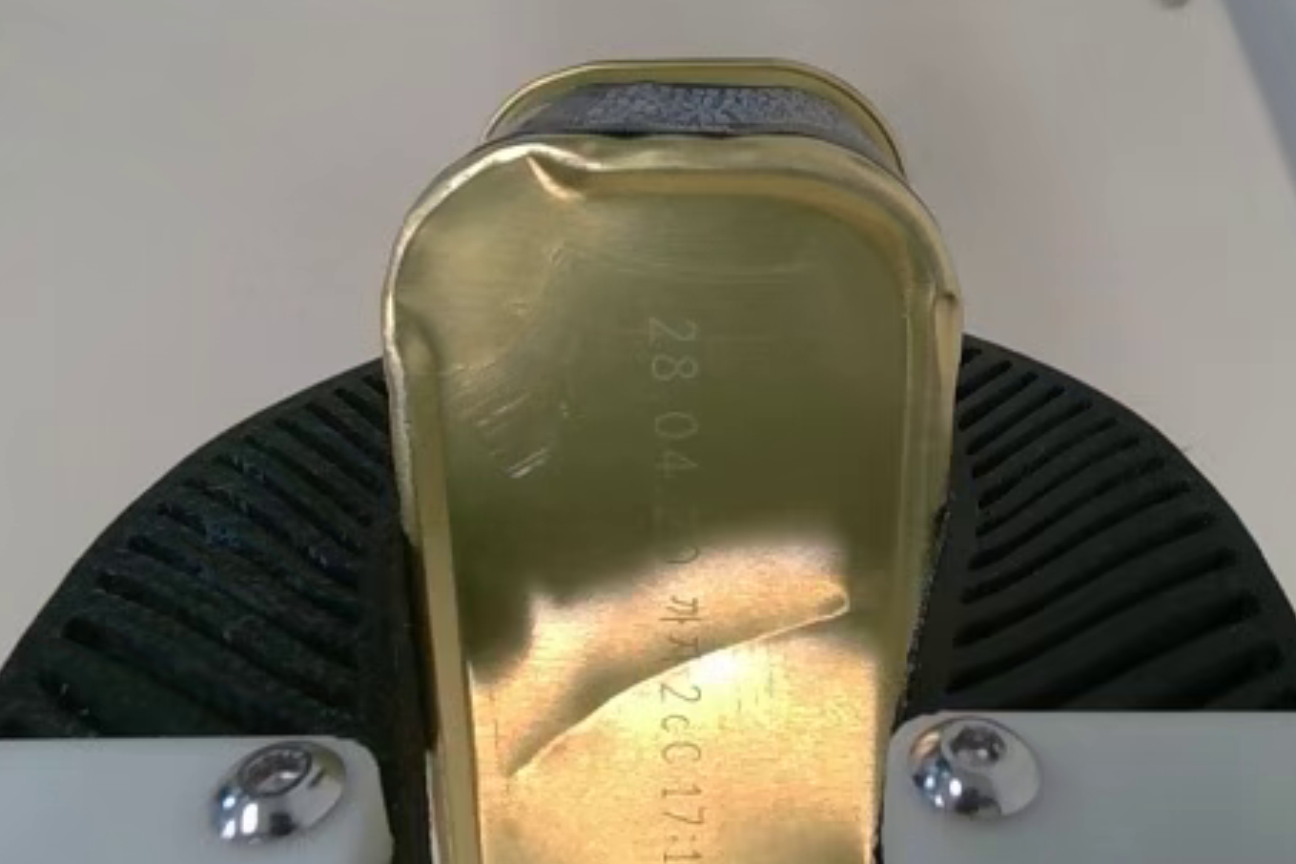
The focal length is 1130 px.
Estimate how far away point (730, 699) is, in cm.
10.0
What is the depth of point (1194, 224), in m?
0.371
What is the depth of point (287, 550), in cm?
8.9
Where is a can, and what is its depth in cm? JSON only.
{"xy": [670, 313], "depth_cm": 9.1}
